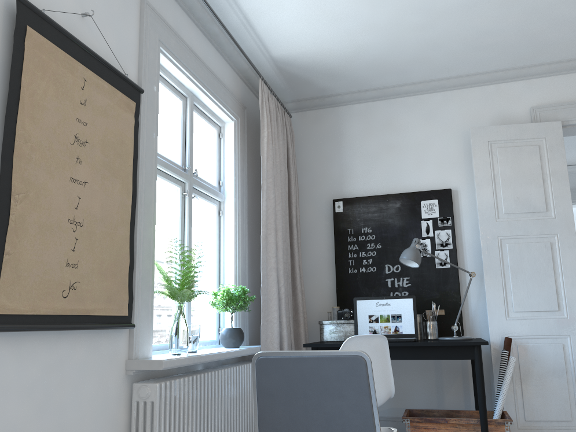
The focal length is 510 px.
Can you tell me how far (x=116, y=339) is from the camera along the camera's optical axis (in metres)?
2.19

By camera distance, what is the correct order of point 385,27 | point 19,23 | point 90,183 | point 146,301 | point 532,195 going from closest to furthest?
point 19,23, point 90,183, point 146,301, point 385,27, point 532,195

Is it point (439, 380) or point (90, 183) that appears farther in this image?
point (439, 380)

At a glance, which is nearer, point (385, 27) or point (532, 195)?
point (385, 27)

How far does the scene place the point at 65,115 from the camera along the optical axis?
1.95 m

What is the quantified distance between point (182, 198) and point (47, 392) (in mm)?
1497

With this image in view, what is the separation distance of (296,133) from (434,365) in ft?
7.37

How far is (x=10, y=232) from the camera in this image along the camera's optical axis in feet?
5.42

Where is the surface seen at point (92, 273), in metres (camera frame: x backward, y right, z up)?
(-2.03, -0.77, -0.23)

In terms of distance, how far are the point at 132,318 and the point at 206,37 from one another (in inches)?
77.6

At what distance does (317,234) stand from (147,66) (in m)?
2.17

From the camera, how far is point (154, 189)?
2.55 m

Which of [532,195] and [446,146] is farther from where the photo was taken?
[446,146]

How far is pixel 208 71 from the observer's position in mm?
3329

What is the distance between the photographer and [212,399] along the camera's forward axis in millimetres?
2709

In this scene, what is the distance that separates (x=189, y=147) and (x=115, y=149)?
0.97 metres

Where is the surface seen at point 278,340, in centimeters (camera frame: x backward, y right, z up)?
(-345, -7, -84)

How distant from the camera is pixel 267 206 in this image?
362 cm

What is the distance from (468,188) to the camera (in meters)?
4.04

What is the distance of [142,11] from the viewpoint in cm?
261

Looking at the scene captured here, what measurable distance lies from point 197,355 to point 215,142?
5.53ft

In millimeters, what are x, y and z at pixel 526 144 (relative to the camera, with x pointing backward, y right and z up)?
(-3878, 1800, 537)

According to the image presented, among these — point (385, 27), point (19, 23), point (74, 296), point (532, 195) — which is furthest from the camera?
point (532, 195)
